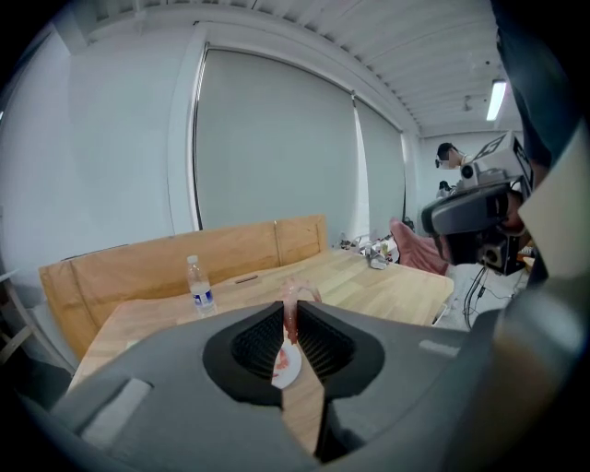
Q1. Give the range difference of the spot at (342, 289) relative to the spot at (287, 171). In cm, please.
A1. Around -55.5 cm.

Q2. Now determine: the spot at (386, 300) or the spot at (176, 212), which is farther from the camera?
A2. The spot at (176, 212).

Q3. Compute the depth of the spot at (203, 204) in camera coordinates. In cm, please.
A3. Around 79.9 cm.

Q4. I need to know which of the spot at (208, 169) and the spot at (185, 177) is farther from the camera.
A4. The spot at (208, 169).

